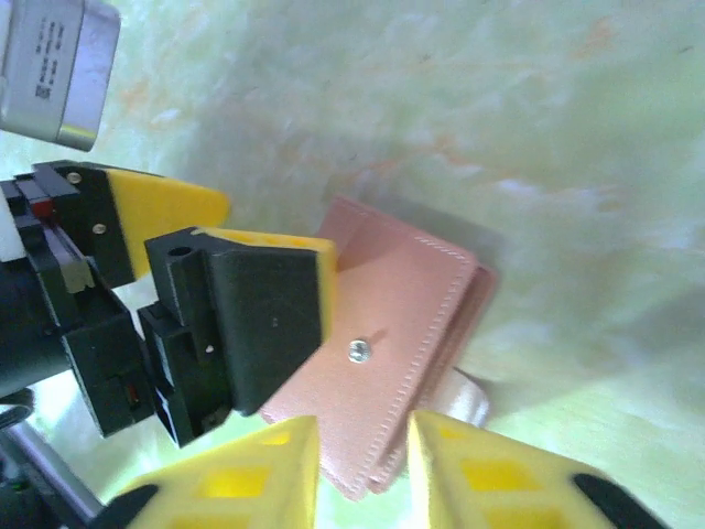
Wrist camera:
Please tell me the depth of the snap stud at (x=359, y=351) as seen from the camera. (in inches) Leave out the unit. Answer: 6.8
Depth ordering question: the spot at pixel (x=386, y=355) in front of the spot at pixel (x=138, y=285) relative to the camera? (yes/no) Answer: Yes.
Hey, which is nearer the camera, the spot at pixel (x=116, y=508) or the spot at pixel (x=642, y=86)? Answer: spot at pixel (x=116, y=508)
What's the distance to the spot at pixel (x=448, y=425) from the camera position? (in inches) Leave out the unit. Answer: 3.2
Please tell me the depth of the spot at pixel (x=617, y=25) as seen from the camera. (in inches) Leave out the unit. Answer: 5.8
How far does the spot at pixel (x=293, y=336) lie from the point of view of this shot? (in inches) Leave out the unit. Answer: 5.6
